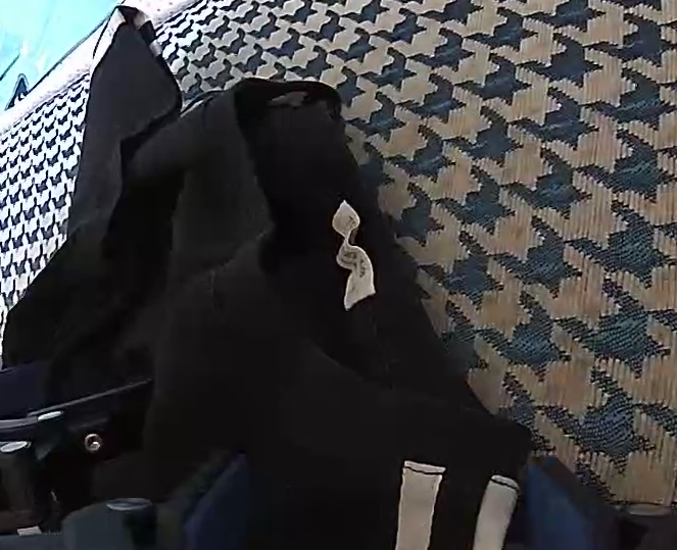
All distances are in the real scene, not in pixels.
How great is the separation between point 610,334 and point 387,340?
0.061 metres

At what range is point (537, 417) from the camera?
0.568 ft

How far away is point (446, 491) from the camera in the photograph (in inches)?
5.79

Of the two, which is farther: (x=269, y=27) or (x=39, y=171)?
(x=39, y=171)

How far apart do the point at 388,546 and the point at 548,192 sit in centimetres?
10.8

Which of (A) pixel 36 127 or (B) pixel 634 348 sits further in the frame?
(A) pixel 36 127

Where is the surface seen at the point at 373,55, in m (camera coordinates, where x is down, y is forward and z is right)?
(-0.088, 0.296, 0.013)

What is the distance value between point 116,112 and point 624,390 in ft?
0.907

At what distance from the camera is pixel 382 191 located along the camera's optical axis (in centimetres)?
25.4

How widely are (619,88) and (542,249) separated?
5.3 centimetres

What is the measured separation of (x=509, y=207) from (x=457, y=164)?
0.029 metres

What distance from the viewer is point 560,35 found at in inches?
8.96

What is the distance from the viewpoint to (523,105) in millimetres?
225

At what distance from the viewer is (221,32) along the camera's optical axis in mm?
417

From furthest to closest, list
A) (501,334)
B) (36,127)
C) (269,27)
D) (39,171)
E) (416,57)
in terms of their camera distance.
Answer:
(36,127) → (39,171) → (269,27) → (416,57) → (501,334)

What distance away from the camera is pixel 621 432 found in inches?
6.16

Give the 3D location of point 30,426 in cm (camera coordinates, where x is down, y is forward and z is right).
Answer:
(4.0, 19.0, -8.3)

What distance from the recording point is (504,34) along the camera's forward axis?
0.805 feet

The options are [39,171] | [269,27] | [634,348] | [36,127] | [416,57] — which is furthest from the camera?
[36,127]

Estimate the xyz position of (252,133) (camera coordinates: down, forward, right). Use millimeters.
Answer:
(-49, 262, -30)

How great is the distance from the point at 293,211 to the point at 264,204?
0.59 inches

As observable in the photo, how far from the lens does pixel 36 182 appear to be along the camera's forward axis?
530 millimetres

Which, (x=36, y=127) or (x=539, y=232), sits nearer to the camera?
(x=539, y=232)
